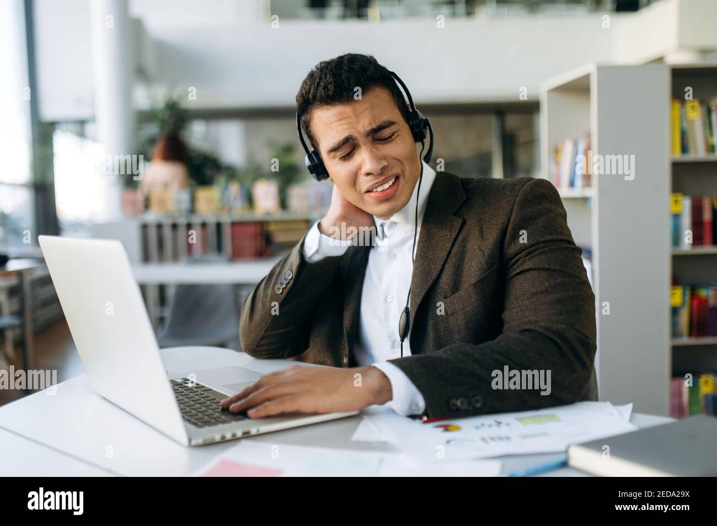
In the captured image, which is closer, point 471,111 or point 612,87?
point 612,87

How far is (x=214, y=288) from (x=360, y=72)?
2601mm

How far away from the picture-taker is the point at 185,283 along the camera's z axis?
14.0 feet

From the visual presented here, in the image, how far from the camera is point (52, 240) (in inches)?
40.1

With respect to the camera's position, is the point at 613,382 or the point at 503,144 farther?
the point at 503,144

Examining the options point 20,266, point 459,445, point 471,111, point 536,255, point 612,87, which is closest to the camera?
point 459,445

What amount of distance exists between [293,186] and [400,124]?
4.34m

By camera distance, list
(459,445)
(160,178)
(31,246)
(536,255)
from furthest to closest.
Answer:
(31,246) > (160,178) > (536,255) > (459,445)

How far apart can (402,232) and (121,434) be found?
0.80 metres

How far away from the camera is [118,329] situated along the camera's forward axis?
91 centimetres

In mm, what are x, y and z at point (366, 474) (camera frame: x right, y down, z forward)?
(10, 267, 788)

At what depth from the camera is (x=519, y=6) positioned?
6910 mm

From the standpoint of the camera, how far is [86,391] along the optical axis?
49.1 inches

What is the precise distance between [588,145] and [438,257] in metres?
2.29

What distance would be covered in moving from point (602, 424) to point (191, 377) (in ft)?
2.59

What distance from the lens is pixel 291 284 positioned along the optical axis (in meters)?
1.47

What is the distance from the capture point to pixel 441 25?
265 inches

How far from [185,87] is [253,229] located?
2586 millimetres

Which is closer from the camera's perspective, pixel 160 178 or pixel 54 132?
pixel 160 178

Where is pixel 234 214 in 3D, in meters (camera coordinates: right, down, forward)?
(-1.04, -0.40, 5.21)

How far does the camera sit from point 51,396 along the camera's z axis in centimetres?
122

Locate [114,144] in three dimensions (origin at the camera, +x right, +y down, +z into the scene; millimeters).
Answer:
(-2333, -1139, 5992)

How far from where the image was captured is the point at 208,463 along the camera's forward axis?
84 centimetres
